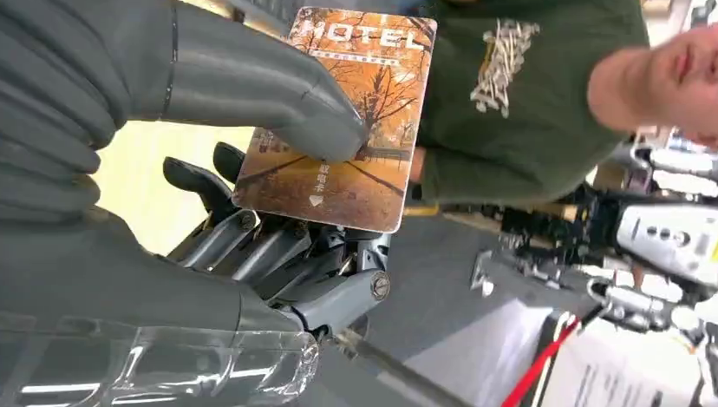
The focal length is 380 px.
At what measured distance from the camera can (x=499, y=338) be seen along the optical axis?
4431mm

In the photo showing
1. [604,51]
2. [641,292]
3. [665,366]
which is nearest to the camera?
[604,51]

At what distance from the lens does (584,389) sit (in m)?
5.506

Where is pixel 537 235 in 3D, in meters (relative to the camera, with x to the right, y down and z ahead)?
(0.866, 0.157, 1.819)

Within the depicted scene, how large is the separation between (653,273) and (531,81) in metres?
1.268

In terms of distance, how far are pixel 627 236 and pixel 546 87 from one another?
3.757 feet

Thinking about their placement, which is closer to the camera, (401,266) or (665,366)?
(401,266)

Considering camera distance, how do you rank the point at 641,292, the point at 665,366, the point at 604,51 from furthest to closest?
the point at 665,366 > the point at 641,292 > the point at 604,51

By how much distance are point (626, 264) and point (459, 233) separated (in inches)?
53.05

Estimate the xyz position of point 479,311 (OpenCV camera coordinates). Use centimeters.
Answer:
(117.7, 105.7, 366.5)

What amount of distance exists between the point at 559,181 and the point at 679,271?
109.6cm

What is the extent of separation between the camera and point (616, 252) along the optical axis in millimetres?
1574

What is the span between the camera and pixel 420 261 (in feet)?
8.210

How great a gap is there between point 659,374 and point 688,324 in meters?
4.824

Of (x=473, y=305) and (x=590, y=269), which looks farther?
(x=473, y=305)

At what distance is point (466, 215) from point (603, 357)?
4577mm

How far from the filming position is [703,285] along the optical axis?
137.4 cm

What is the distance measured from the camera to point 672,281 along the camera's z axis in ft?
4.798

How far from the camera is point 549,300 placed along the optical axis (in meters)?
2.919

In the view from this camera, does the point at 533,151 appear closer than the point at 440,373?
Yes

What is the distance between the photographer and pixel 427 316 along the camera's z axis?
2802mm

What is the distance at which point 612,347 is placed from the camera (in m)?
5.321

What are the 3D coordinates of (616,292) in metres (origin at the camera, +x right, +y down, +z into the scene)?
(1.088, 0.379, 1.574)
